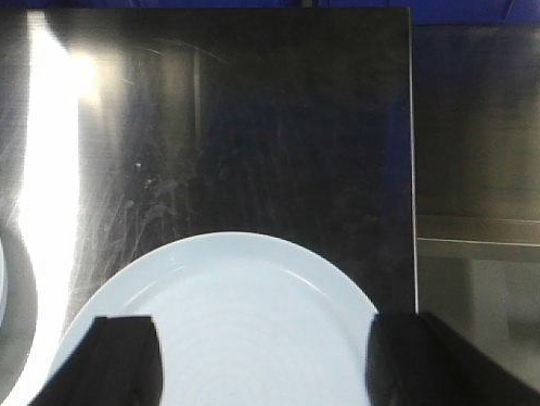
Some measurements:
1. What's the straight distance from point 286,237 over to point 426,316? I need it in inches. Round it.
Close to 9 inches.
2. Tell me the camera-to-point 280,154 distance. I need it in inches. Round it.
Close to 14 inches.
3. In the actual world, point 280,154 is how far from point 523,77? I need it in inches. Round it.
Around 28 inches.
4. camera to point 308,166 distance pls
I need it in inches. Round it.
Estimated at 14 inches.
